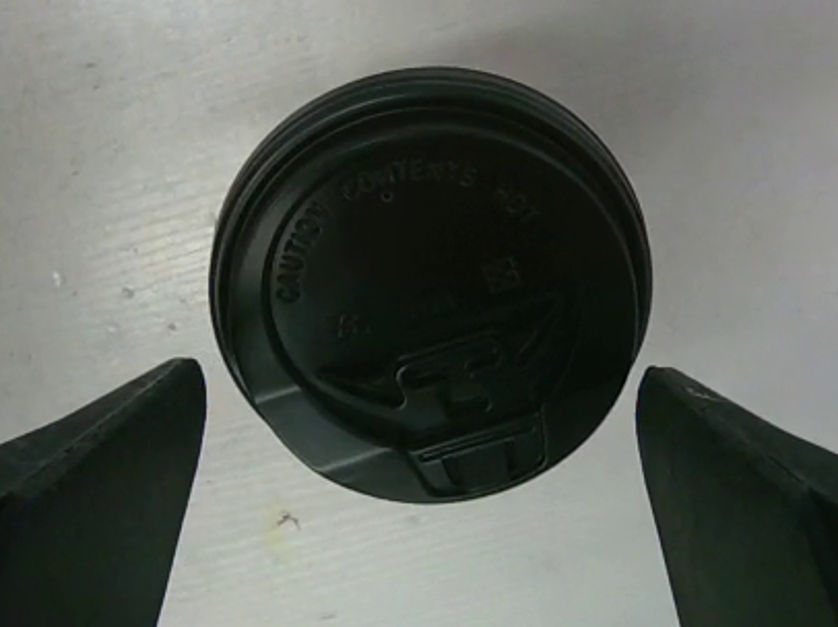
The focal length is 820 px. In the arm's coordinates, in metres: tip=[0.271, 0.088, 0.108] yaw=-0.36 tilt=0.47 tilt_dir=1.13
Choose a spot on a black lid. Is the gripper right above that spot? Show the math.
Black lid: at (432, 271)
Spot straight below the gripper: (416, 356)
Offset right in the image: about 0.003 m
Offset up in the image: about 0.017 m
Image right, in the arm's axes = (cos(yaw), sin(yaw)) = (cos(-0.36), sin(-0.36)) = (0.936, -0.352)
Image up, in the arm's axes = (-sin(yaw), cos(yaw)) = (0.352, 0.936)
Move = offset right * image right + offset up * image up = 0.003 * (0.936, -0.352) + 0.017 * (0.352, 0.936) = (0.009, 0.015) m
New position = tip + move = (0.271, 0.088) + (0.009, 0.015) = (0.280, 0.103) m
Distance to move = sqrt(0.009^2 + 0.015^2) = 0.017 m
Lined up (within 0.02 m)? 0.017 < 0.02, so yes
